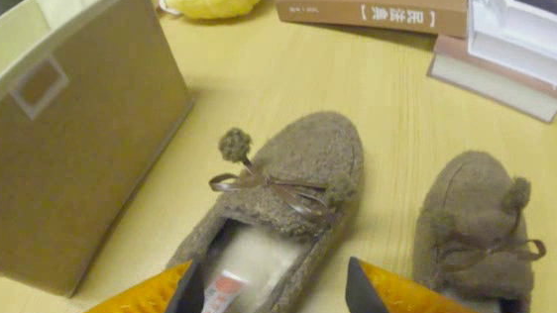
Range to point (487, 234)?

13.8 cm.

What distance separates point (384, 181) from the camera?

25.4 cm.

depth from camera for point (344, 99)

32.0 cm.

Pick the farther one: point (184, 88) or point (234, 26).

Point (234, 26).

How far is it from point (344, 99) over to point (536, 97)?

21.8 cm.

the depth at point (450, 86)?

31.4 cm.

